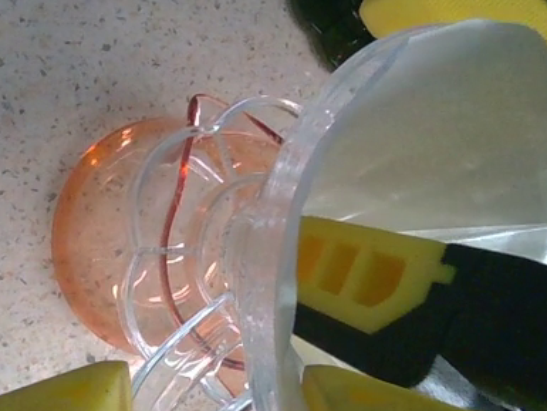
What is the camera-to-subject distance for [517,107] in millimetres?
117

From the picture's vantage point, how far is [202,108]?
10.39 inches

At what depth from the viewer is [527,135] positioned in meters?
0.123

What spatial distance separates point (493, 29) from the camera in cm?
9.9

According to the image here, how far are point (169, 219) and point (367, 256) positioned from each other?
0.158 m

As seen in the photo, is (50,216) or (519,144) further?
(50,216)

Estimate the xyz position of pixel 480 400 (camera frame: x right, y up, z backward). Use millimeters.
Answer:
(36, -34, -103)

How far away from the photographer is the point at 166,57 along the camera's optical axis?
254mm

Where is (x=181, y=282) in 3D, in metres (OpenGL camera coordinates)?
(-0.043, -0.035, -0.254)

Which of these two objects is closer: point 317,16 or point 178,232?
point 178,232

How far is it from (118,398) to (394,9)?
0.125 metres

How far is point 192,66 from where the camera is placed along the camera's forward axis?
26.2 cm

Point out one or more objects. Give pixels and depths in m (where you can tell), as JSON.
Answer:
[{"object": "clear dripper", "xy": [264, 219]}, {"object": "orange cup", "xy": [94, 233], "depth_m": 0.235}]

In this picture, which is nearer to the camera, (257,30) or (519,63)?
(519,63)

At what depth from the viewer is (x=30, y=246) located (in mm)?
221

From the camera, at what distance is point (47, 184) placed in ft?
0.736

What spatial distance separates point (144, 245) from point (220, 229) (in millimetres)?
39
